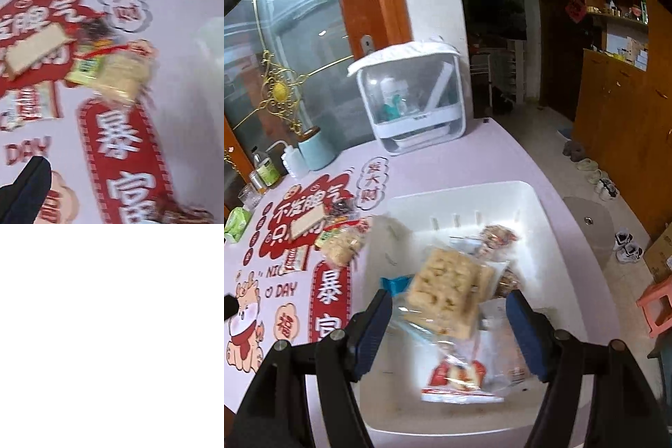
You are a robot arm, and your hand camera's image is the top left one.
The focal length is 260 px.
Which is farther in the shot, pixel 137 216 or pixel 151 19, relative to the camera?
pixel 151 19

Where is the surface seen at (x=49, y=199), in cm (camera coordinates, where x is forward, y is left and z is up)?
(31.9, 8.3, -11.4)

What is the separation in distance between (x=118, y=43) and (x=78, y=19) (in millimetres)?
107

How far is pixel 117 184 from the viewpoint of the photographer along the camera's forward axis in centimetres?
31.9

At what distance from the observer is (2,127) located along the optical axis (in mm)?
376

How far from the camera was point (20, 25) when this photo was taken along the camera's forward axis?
0.474 m

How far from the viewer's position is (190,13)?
437 millimetres

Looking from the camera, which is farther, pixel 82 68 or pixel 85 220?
pixel 82 68

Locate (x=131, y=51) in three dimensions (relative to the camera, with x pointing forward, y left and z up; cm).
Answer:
(37.6, -2.8, 9.0)

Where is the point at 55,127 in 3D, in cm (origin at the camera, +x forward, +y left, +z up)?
(36.5, 8.1, -2.3)

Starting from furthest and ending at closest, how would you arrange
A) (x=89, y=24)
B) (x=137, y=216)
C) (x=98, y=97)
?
(x=89, y=24)
(x=98, y=97)
(x=137, y=216)

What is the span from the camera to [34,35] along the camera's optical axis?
1.430 feet

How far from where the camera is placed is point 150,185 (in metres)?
0.313

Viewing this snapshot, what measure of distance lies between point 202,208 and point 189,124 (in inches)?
4.58

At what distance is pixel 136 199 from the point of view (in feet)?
1.008

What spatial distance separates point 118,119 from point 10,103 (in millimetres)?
174

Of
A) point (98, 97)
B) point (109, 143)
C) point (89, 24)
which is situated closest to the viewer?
point (109, 143)

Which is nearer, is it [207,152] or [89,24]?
[207,152]

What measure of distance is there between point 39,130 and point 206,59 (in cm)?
24.5

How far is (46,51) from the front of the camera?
0.420 meters

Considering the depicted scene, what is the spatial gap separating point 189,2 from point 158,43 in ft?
0.415

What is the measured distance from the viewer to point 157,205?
29.9 centimetres

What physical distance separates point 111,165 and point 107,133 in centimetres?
4.5
